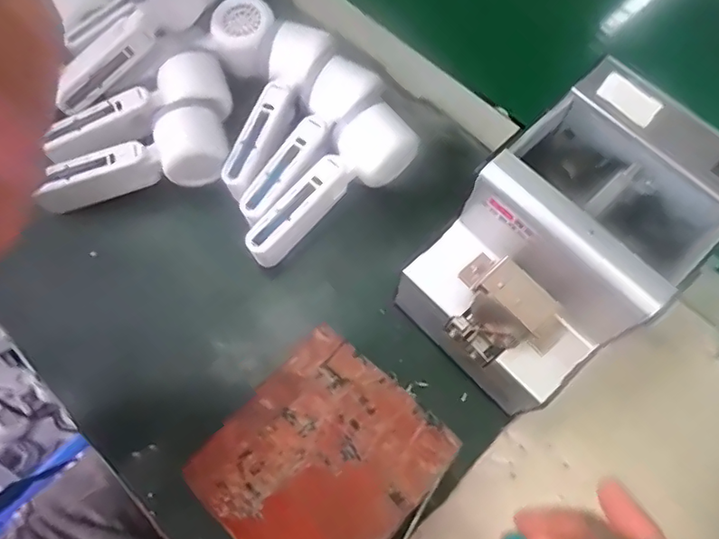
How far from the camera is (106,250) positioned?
45.0cm

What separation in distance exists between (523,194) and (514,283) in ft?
0.217

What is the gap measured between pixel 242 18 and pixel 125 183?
0.176 m

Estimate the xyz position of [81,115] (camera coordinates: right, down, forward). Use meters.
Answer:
(-0.232, -0.129, 0.441)

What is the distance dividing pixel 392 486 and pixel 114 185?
32.1 centimetres

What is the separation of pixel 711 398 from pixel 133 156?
0.484m

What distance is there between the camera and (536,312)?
338mm

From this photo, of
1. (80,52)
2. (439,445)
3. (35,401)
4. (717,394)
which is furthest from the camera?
(35,401)

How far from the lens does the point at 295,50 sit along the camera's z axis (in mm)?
460

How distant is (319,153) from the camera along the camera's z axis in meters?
0.441

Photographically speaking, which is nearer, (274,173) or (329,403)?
(329,403)

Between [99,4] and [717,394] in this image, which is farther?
[99,4]

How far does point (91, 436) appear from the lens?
1.280 feet

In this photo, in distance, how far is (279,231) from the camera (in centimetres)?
41.9

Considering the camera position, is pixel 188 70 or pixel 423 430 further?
pixel 188 70

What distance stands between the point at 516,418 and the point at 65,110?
0.433m

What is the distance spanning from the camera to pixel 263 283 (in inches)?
20.09

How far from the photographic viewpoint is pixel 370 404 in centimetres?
37.5

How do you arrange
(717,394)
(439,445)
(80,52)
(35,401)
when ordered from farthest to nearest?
(35,401)
(80,52)
(717,394)
(439,445)

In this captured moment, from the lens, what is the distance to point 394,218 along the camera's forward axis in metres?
0.519

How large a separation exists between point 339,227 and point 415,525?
10.26 inches

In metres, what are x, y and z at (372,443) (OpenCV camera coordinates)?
(0.008, 0.117, 0.366)

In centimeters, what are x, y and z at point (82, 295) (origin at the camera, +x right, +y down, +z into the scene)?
(-23.1, 2.1, 44.1)
